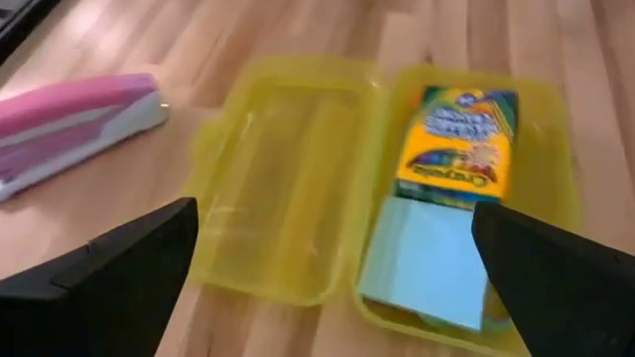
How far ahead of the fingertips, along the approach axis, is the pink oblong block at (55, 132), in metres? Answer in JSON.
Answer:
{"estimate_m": 0.19}
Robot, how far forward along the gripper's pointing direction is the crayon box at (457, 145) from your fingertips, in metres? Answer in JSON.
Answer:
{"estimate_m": 0.17}
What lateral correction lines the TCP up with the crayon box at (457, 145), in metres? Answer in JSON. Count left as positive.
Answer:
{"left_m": -0.10}
